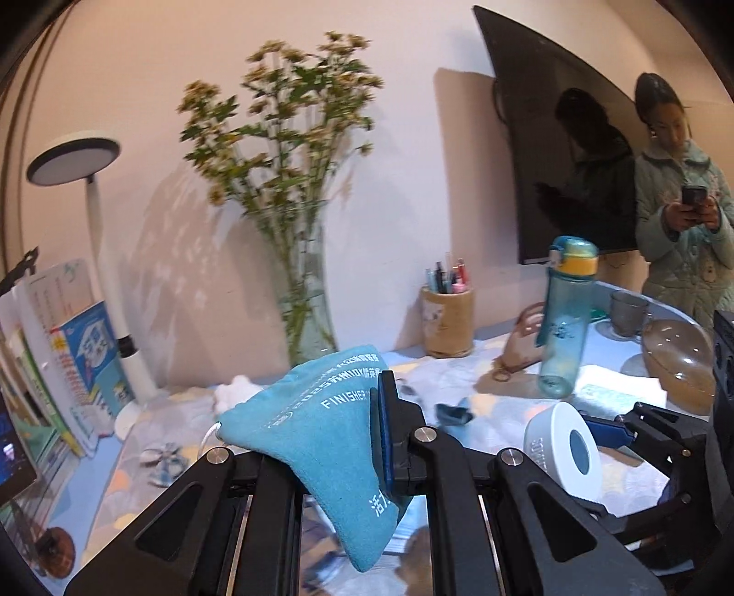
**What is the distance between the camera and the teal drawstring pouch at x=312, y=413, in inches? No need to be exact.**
3 inches

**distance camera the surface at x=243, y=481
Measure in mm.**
64 millimetres

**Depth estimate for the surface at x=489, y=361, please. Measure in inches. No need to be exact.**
17 inches

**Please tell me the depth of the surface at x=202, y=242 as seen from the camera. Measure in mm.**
397 millimetres

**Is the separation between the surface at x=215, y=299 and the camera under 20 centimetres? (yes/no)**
No

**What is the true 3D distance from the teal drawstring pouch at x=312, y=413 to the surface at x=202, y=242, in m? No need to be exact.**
0.42 metres

